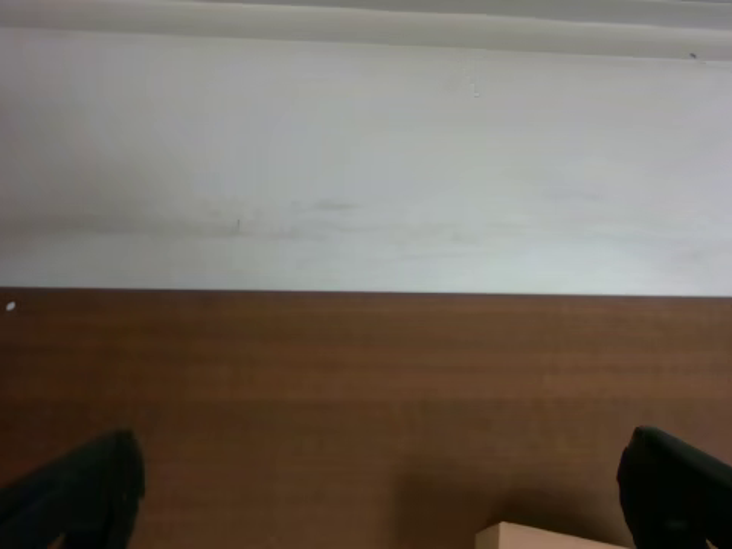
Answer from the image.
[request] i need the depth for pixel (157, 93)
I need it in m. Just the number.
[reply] 0.432
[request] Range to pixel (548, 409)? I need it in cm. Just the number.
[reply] 59.3
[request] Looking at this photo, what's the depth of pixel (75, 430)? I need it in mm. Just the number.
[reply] 570
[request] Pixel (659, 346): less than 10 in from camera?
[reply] no
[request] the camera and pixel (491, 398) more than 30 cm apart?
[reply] yes
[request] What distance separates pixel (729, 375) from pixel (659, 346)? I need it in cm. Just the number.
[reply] 9.3
